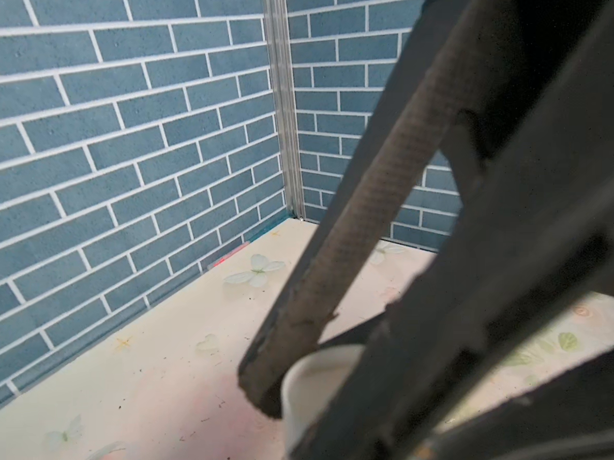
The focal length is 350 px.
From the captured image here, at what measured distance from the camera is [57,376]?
47.0 cm

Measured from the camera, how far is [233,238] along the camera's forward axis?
0.76 meters

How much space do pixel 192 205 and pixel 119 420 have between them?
1.214ft

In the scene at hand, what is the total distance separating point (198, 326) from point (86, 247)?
19.9cm

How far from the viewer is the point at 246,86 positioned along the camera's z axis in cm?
72.6

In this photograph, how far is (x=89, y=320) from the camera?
54.3 cm

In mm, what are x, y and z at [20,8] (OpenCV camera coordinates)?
(-328, -234, 439)

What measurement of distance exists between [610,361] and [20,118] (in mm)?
578

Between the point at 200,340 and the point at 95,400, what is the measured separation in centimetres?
14.8

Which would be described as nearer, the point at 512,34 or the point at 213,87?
the point at 512,34

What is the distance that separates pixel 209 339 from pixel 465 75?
50.7 centimetres

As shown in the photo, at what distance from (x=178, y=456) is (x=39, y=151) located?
1.307 feet

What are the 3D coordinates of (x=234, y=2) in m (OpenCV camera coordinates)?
(-0.130, -0.367, 0.677)

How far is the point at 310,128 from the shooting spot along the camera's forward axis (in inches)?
31.78

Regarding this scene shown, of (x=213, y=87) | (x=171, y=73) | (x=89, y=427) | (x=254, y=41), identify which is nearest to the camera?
(x=89, y=427)

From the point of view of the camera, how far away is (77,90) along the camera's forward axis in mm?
493

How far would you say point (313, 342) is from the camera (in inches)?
2.59

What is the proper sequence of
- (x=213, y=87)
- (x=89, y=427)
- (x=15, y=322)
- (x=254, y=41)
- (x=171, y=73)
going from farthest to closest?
(x=254, y=41) > (x=213, y=87) > (x=171, y=73) > (x=15, y=322) > (x=89, y=427)

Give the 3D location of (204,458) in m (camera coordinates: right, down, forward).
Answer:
(-0.112, 0.231, 0.347)

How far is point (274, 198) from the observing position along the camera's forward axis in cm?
85.1

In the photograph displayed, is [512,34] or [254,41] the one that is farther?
[254,41]

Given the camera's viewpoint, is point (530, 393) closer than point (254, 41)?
Yes

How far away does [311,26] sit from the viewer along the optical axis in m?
0.72
